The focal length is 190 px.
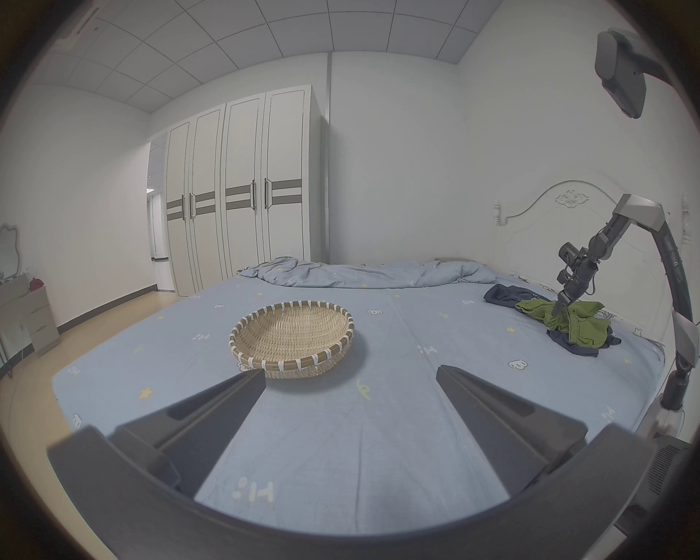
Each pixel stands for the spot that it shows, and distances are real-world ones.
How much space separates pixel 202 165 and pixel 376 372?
199.1 centimetres

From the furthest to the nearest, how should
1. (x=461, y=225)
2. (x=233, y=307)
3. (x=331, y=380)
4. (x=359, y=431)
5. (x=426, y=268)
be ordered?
(x=461, y=225)
(x=426, y=268)
(x=233, y=307)
(x=331, y=380)
(x=359, y=431)

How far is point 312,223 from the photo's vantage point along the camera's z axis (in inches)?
57.74

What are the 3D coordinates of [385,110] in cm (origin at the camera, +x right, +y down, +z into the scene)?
(35.7, -174.1, 151.1)

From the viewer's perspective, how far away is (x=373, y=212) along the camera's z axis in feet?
5.959

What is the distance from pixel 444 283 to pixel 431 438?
886mm

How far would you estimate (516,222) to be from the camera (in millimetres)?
1060

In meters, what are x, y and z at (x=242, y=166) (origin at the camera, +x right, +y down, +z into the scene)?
(-0.861, -0.911, 1.244)

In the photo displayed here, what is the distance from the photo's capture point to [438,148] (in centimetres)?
160.1

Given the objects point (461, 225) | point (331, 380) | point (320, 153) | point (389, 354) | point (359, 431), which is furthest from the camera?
point (461, 225)

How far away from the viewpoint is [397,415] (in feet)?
0.849

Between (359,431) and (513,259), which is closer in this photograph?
(359,431)

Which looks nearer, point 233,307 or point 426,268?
point 233,307

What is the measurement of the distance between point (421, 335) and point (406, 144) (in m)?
1.928

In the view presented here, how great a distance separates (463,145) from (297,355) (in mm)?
2390

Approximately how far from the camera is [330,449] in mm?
202

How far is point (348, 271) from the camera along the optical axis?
102.1 centimetres

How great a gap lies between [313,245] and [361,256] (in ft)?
1.934

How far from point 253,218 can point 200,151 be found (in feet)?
2.883

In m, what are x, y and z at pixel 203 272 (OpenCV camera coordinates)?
(-1.361, -0.073, 1.482)

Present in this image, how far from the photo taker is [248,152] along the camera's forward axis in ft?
3.982

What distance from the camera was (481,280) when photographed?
3.222 ft
